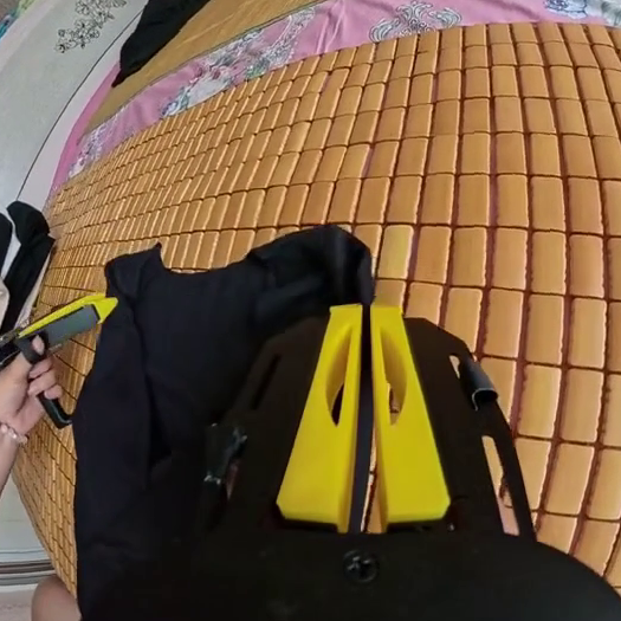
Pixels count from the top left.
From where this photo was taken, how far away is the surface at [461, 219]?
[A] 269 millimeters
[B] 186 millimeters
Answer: [B] 186 millimeters
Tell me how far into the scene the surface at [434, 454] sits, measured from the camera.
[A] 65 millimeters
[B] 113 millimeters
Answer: [A] 65 millimeters
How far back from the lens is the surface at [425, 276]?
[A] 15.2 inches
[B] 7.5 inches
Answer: [B] 7.5 inches
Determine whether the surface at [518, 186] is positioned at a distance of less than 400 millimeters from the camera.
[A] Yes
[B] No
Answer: [A] Yes
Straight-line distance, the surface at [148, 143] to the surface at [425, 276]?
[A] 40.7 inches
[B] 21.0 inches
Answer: [B] 21.0 inches
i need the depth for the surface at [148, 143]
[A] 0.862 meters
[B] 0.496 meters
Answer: [B] 0.496 meters
